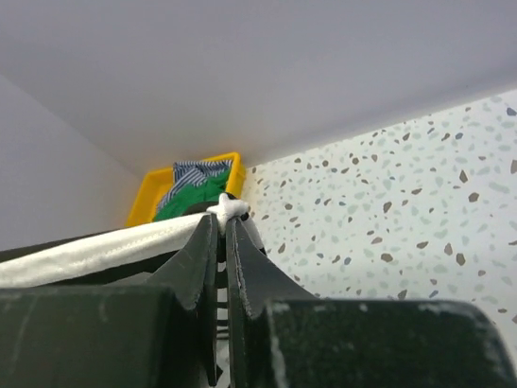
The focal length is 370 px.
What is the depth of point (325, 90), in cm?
77.8
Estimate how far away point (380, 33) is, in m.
0.654
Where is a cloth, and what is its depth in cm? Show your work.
Pixel: (187, 172)
Opposite edges: (179, 162), (193, 185)
Size in pixels = sqrt((193 - 179)**2 + (185 - 162)**2) = 27 px
Physical size ~ 7.9 cm
Depth = focal length * physical size / size in pixels = 370 * 7.9 / 27 = 108.3 cm
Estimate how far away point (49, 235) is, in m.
0.931
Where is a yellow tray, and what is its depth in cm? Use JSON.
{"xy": [158, 182], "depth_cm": 118.0}
